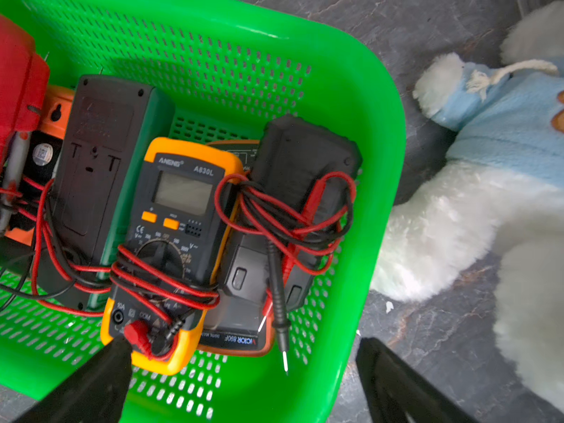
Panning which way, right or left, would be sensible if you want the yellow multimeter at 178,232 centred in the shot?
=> left
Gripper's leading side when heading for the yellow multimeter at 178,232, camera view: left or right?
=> left
